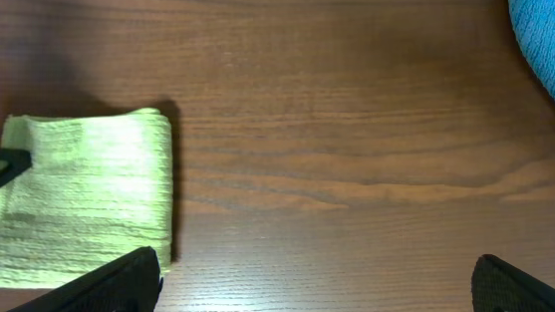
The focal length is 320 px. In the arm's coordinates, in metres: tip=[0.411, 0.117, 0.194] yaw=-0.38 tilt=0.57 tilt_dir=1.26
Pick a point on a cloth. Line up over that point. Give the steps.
Cloth: at (85, 206)
Going straight down, the gripper lands at: (323, 228)
Offset right in the image ≈ -0.206 m
Offset up in the image ≈ 0.018 m
Image right, in the arm's axes = (cos(yaw), sin(yaw)) = (cos(-0.38), sin(-0.38)) = (0.929, -0.371)
Image up, in the arm's axes = (-sin(yaw), cos(yaw)) = (0.371, 0.929)
Move = offset right × image right + offset up × image up = -0.206 × (0.929, -0.371) + 0.018 × (0.371, 0.929) = (-0.185, 0.093) m
Target = tip + move = (0.411, 0.117) + (-0.185, 0.093) = (0.226, 0.210) m
Length of the move = √((-0.185)² + 0.093²) = 0.207 m
Lined up already (within 0.02 m)? 0.207 ≥ 0.02, so no
